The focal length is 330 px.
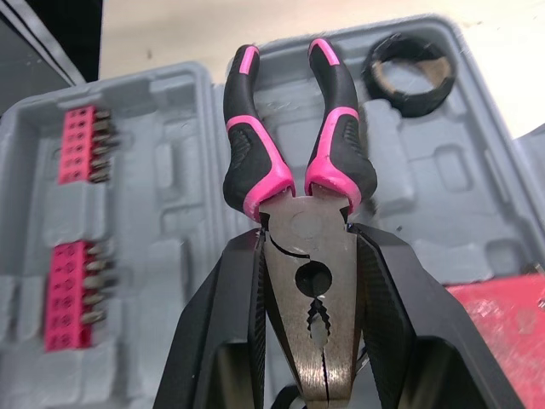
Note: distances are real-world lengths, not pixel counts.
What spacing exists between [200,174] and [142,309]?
68 mm

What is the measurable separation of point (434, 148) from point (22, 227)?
0.688 ft

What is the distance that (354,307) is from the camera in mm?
80

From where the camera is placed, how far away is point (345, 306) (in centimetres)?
8.0

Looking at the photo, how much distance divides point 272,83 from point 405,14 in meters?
0.10

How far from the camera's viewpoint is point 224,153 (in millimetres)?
164

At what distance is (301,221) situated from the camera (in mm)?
93

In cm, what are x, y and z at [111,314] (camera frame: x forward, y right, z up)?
(14.8, -7.1, -4.9)

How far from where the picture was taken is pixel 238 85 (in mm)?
133

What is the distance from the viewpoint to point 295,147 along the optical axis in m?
0.17

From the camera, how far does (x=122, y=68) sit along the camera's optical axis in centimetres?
21.5

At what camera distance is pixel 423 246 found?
0.14 m

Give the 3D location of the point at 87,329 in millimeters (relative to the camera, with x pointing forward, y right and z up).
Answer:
(146, -81, -54)

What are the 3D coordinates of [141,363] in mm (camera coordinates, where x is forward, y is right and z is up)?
(134, -53, -64)

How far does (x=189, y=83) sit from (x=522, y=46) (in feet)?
0.61

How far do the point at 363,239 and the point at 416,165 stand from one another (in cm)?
8.7

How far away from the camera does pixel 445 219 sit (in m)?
0.14

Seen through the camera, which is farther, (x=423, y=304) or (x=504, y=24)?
(x=504, y=24)

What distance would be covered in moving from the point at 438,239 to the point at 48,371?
0.17 m

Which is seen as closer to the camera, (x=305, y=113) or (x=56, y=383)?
(x=56, y=383)

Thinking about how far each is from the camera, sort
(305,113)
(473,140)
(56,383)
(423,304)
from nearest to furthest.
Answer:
(423,304) → (56,383) → (473,140) → (305,113)

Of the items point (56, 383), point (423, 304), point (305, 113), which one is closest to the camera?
point (423, 304)

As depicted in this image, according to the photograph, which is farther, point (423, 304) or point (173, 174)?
point (173, 174)
